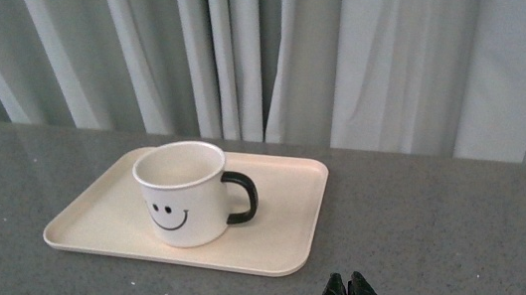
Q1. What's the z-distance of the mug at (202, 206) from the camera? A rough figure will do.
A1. approximately 40 cm

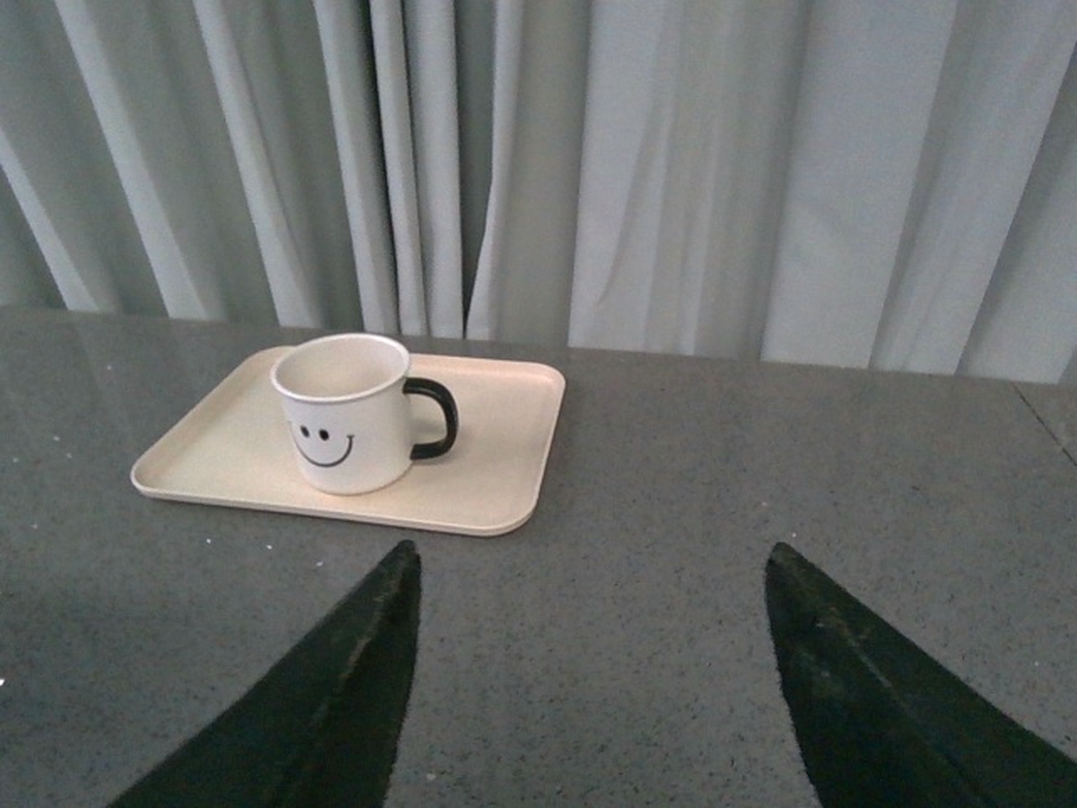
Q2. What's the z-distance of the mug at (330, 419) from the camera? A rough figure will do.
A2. approximately 44 cm

